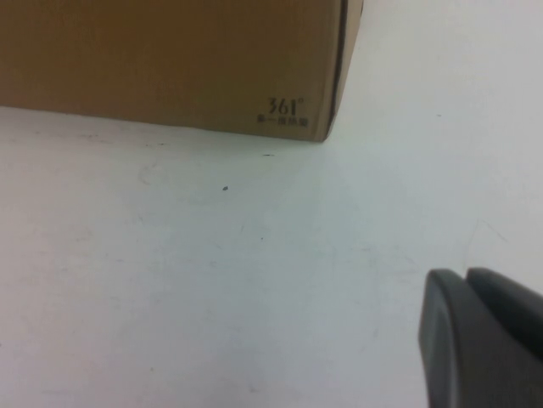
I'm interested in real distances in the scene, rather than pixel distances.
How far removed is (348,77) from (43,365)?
0.339 m

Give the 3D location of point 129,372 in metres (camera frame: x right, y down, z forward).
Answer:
(-0.063, 0.076, 0.240)

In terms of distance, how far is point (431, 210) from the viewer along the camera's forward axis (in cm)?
32.6

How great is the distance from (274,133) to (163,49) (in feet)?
0.318

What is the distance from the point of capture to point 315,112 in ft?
1.185

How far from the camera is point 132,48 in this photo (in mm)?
355

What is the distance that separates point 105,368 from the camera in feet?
0.792

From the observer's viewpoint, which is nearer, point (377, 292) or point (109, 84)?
point (377, 292)

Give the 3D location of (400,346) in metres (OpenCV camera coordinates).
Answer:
(0.067, 0.067, 0.252)

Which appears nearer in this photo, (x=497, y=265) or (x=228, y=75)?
(x=497, y=265)

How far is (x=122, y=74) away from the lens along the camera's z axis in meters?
0.372

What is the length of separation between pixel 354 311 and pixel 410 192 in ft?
0.359

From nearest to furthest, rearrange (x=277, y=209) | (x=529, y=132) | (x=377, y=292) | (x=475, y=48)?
(x=377, y=292), (x=277, y=209), (x=529, y=132), (x=475, y=48)

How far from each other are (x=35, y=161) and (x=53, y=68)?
2.91 inches

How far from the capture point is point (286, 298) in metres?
0.273

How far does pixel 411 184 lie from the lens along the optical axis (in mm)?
346

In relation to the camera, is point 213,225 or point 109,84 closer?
point 213,225

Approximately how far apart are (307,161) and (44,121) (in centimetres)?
20.7

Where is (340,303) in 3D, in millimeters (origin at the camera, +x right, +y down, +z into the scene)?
(41, 49, 271)

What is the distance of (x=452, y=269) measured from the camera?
0.949 feet

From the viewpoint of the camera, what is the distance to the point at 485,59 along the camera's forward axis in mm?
486

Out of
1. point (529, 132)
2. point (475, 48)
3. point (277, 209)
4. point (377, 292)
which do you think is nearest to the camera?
point (377, 292)

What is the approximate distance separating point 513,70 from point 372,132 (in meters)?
0.178
